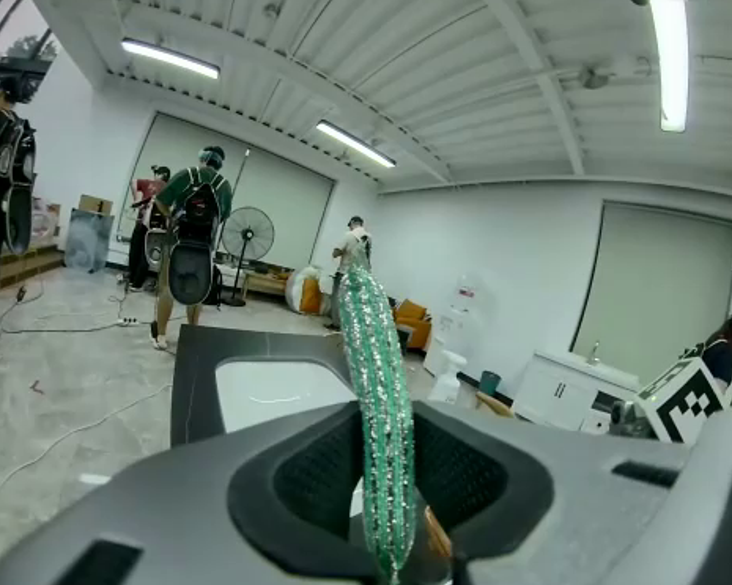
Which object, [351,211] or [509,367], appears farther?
[351,211]

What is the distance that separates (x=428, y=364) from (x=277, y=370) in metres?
2.659

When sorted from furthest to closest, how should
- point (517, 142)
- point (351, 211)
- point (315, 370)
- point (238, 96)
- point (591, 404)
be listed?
point (351, 211)
point (238, 96)
point (517, 142)
point (591, 404)
point (315, 370)

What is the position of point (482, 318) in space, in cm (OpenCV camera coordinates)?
(148.6, 33.9, 281.7)

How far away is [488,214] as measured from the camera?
296.3 cm

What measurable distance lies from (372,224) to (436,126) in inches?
102.89

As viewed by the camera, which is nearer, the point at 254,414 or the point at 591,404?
the point at 254,414

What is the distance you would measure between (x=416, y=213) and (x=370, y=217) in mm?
1184

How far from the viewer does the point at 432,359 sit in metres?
2.903

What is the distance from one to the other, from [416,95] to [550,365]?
2970 mm

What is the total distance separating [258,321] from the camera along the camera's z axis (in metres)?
2.924

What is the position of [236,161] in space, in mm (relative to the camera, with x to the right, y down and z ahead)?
(-2179, -2176, 3422)

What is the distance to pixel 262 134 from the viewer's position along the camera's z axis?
340.3 cm

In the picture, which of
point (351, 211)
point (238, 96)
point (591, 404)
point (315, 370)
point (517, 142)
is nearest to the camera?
point (315, 370)

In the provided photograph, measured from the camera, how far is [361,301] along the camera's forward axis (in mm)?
103

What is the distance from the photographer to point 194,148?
117.35 inches

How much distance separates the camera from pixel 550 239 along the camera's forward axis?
230.2 cm

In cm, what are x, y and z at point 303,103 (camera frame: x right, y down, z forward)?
(-87.0, -250.7, 260.8)

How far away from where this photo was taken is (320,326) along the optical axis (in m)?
3.467

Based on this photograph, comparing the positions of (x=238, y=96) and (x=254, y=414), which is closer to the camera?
(x=254, y=414)

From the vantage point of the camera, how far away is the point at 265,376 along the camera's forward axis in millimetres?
544

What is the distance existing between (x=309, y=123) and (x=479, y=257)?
125.94 inches

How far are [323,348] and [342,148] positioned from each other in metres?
4.007
